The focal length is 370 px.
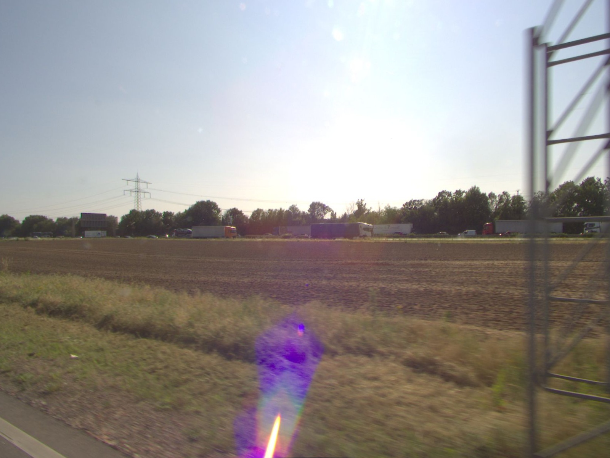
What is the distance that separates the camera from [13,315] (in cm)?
773

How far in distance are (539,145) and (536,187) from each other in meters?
0.25

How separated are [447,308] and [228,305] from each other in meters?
5.01

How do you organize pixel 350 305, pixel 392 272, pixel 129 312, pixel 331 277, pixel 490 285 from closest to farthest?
pixel 129 312
pixel 350 305
pixel 490 285
pixel 331 277
pixel 392 272

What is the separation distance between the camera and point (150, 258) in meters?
36.1

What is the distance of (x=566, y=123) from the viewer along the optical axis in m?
3.49

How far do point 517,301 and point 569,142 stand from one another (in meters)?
7.02

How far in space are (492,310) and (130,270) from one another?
21.2m

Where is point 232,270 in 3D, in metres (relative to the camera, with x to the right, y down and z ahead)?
(-4.16, 2.28, 21.77)

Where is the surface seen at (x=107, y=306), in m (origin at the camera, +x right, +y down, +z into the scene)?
(-3.89, 1.47, 7.46)

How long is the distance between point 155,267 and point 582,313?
23838mm

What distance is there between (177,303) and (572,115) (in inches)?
281

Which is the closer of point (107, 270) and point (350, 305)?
point (350, 305)

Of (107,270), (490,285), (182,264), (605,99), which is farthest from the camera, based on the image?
(182,264)

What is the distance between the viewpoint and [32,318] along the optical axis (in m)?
7.33

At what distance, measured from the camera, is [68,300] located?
8.18 meters

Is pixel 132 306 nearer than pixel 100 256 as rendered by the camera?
Yes

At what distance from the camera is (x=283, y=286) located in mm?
13640

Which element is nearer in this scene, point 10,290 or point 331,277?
point 10,290

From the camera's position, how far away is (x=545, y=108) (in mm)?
2258

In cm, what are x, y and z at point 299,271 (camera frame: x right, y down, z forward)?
(-29, 214, 1977)

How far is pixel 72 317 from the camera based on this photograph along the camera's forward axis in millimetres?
7509

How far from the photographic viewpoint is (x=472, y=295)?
1039cm
